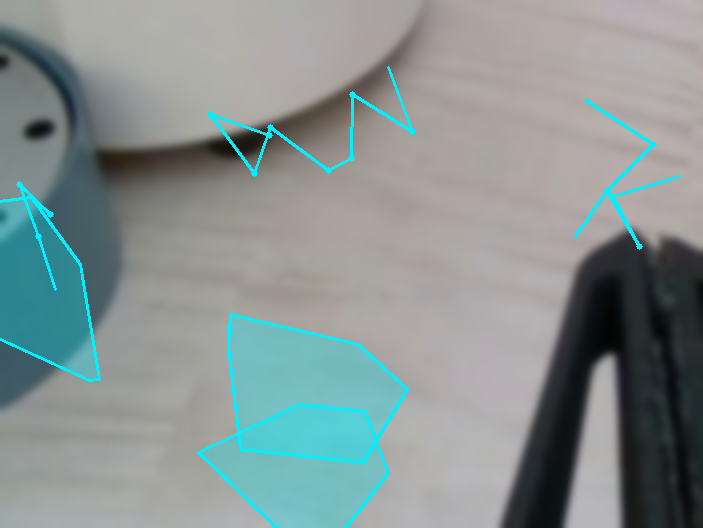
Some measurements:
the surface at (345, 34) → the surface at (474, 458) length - 15 centimetres.
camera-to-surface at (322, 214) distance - 33 centimetres.
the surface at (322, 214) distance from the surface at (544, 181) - 7 centimetres.
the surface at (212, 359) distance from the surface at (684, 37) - 22 centimetres.
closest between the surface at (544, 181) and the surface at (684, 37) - The surface at (544, 181).
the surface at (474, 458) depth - 26 centimetres.
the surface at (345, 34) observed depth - 34 centimetres.
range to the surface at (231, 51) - 32 centimetres.
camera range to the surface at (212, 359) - 29 centimetres.
